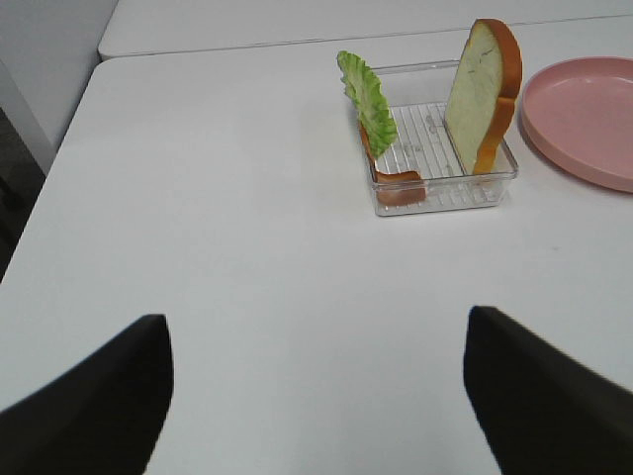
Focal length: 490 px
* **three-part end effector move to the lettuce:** 52 millimeters right, 23 millimeters up and 399 millimeters forward.
